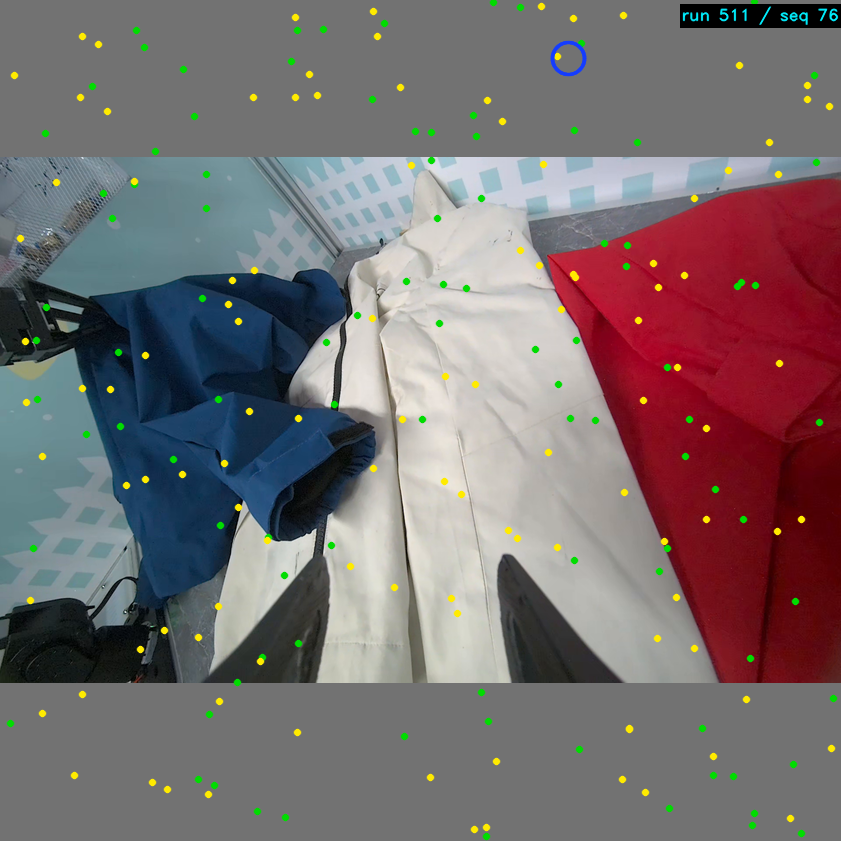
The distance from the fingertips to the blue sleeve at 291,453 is 5.9 inches.
